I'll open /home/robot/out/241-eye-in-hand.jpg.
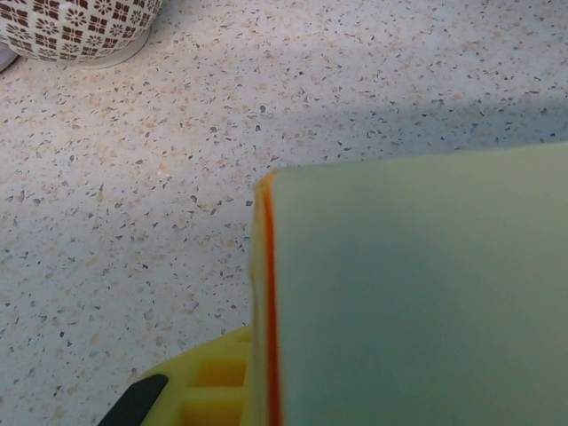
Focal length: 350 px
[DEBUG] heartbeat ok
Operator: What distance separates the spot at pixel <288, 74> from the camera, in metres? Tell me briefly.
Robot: Depth: 0.182 meters.
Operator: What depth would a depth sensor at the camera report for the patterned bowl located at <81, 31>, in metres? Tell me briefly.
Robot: The depth is 0.149 meters.
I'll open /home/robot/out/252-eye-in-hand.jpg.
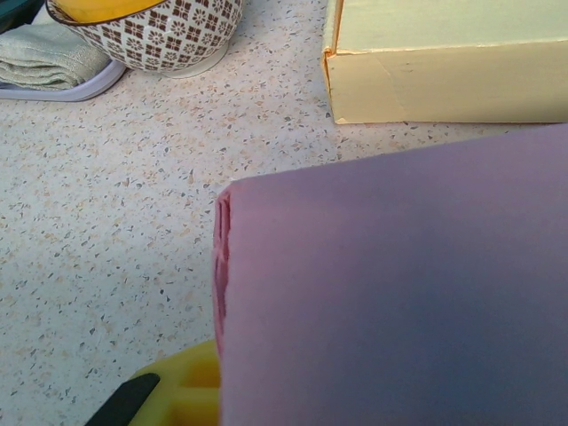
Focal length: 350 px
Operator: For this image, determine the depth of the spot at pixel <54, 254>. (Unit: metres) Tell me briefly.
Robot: The spot at pixel <54, 254> sits about 0.184 meters away.
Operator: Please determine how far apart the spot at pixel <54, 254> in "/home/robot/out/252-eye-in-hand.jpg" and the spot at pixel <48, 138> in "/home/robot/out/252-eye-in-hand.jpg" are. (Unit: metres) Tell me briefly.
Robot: Around 0.094 meters, point to point.
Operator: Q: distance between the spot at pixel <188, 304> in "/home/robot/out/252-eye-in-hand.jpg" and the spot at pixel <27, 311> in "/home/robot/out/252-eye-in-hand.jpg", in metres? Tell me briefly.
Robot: approx 0.088 meters
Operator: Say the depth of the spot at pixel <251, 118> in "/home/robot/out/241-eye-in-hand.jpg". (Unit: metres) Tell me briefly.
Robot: That's 0.172 meters.
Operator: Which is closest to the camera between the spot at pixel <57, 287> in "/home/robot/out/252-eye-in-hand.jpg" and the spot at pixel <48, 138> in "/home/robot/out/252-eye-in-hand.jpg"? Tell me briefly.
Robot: The spot at pixel <57, 287> in "/home/robot/out/252-eye-in-hand.jpg" is nearer the lens.
